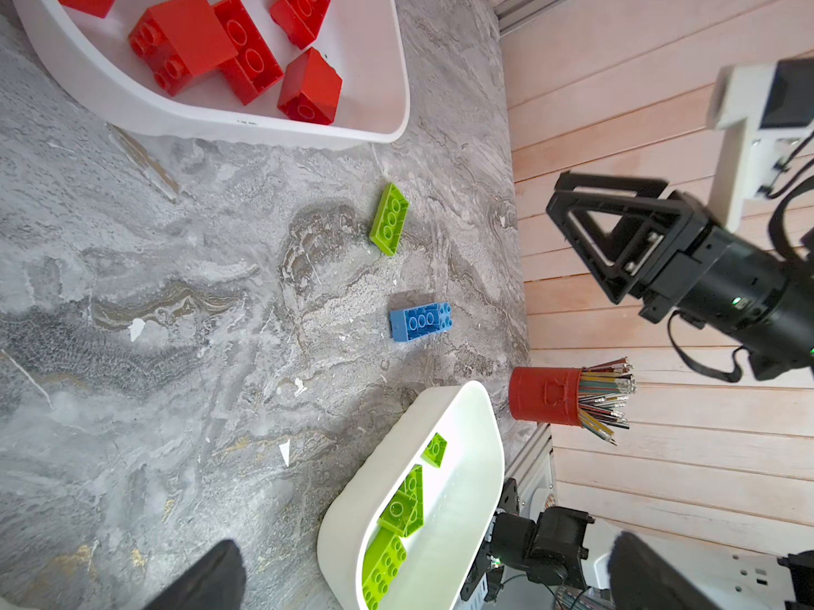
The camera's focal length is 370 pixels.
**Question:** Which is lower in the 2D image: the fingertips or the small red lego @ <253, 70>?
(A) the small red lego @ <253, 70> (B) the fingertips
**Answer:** B

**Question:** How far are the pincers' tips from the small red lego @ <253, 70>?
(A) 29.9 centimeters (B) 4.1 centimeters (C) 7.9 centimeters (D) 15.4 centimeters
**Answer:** A

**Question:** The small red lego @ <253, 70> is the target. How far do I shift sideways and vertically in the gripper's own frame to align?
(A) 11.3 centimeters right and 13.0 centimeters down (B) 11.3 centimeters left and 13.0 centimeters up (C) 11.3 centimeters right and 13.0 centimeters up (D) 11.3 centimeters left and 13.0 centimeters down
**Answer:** B

